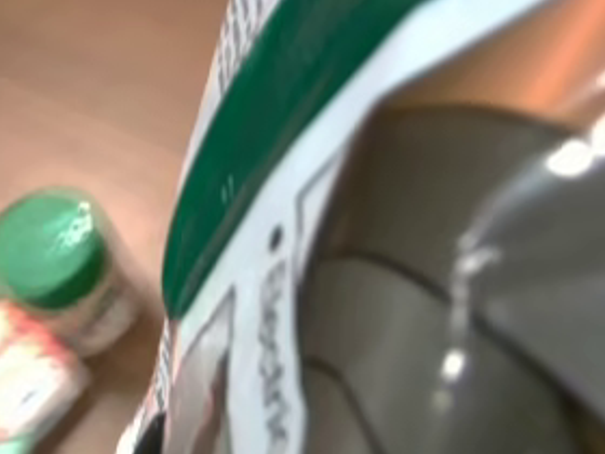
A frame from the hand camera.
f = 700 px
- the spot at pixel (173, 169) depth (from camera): 19.1 inches
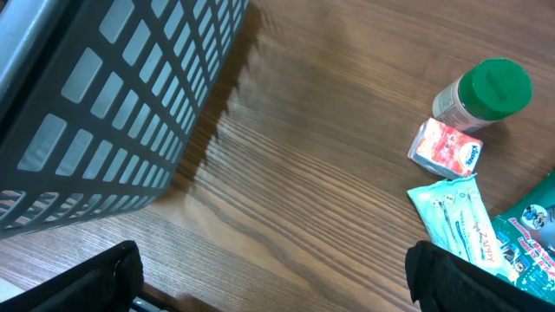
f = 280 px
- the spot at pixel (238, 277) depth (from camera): 13.3 inches
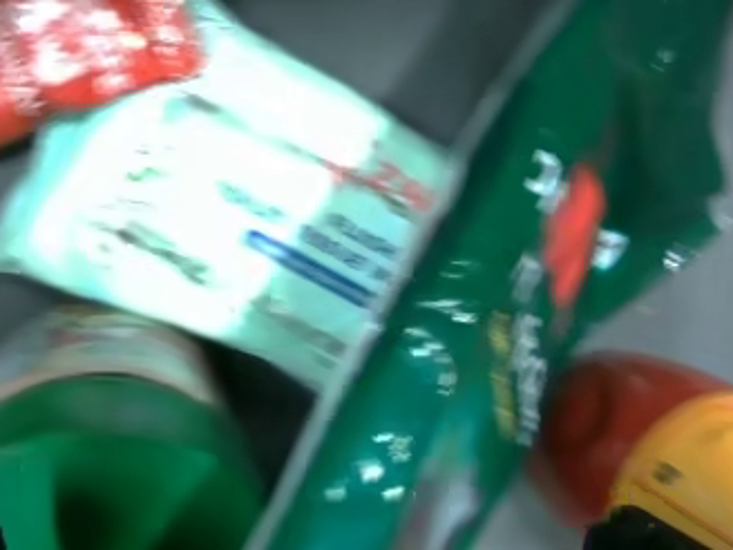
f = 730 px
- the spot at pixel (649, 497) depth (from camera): 7.1 inches
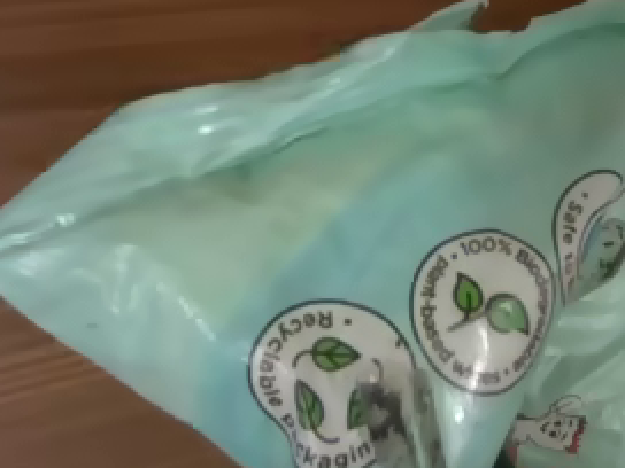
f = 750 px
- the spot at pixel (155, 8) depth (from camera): 7.5 inches
